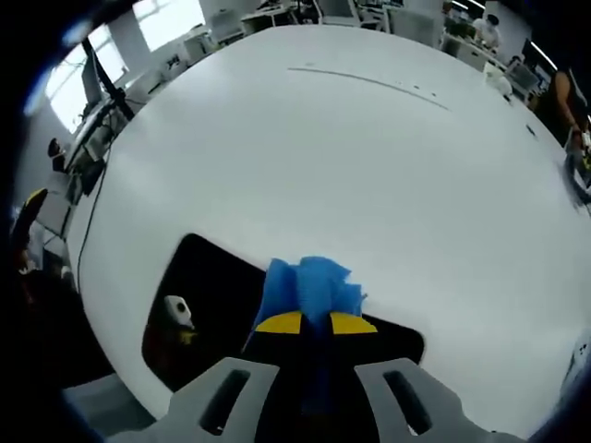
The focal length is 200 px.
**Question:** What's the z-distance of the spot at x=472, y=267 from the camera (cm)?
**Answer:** 12.9 centimetres.

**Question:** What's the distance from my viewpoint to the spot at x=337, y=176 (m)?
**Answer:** 0.173 metres.

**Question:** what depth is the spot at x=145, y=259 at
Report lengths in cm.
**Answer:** 15.7 centimetres.

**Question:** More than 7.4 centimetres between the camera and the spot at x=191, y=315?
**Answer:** Yep.

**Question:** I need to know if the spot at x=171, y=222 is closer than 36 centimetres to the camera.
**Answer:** Yep.

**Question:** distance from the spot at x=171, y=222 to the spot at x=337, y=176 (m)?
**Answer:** 0.177 metres.

